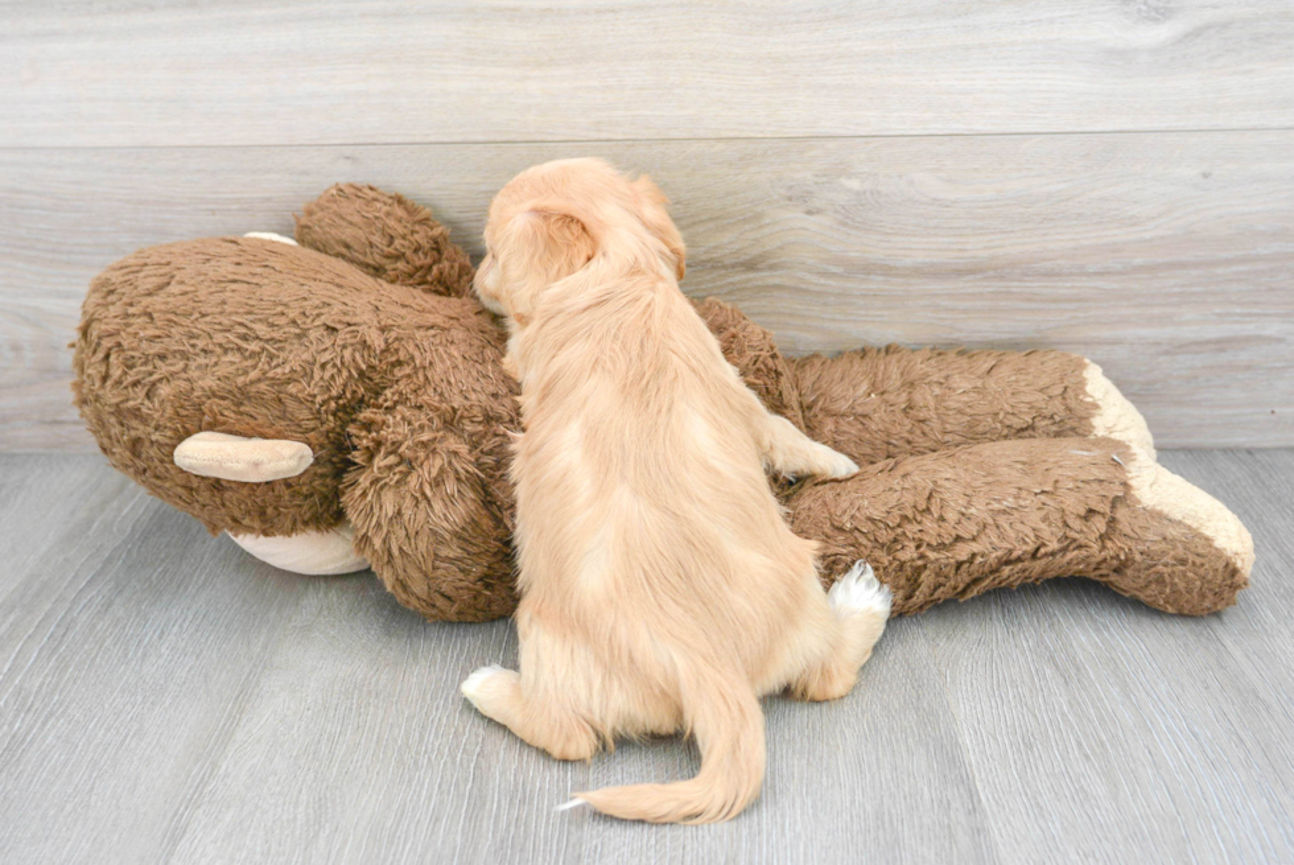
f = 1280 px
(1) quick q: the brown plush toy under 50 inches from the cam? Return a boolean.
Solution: True
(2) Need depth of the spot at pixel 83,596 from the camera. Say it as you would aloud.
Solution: Twenty-nine inches.
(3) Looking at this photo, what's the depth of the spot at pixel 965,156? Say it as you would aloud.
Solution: Twenty-nine inches.
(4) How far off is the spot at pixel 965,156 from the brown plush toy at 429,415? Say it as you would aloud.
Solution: Thirteen inches.
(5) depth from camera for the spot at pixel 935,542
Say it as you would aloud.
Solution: Twenty-seven inches.
